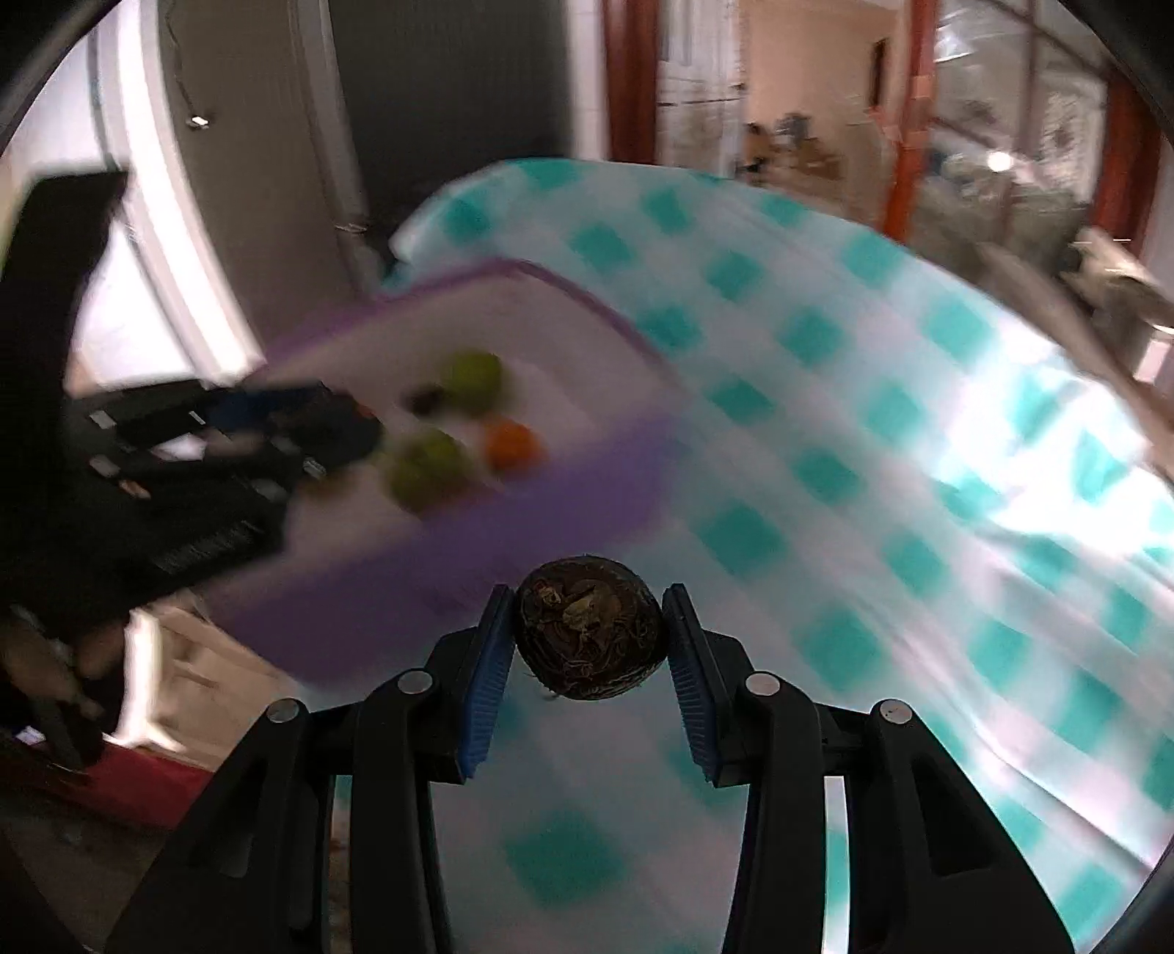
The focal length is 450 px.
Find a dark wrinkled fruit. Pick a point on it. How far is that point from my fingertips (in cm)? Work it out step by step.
Where the fingertips would meet: at (589, 615), depth: about 12.9 cm
Dark wrinkled fruit: at (591, 624), depth: about 10.3 cm
Ahead = object depth - fingertip depth = 10.3 - 12.9 = -2.6 cm
Right of the fingertips: about 0.0 cm
Down from the fingertips: about -0.5 cm
Total distance = sqrt(ahead^2 + right^2 + down^2) = sqrt((-2.6)^2 + 0.0^2 + (-0.5)^2) = 2.6 cm
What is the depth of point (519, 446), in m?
0.34
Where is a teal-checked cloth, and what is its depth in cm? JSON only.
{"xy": [881, 441], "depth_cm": 36.6}
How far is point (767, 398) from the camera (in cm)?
41.3
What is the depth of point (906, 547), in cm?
30.4
